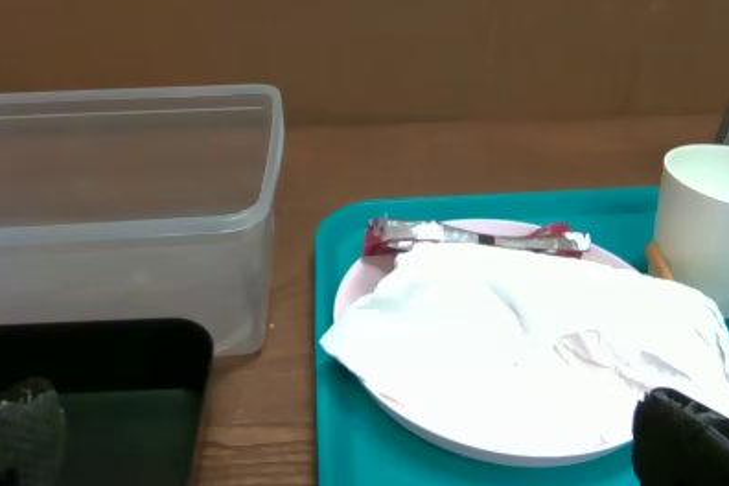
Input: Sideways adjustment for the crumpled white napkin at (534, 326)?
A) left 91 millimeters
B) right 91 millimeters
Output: B)
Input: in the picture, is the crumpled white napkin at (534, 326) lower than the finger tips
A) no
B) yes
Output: A)
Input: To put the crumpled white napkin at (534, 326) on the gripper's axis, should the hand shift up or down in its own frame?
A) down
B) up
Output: A)
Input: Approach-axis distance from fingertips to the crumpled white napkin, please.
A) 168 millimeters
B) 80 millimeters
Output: A)
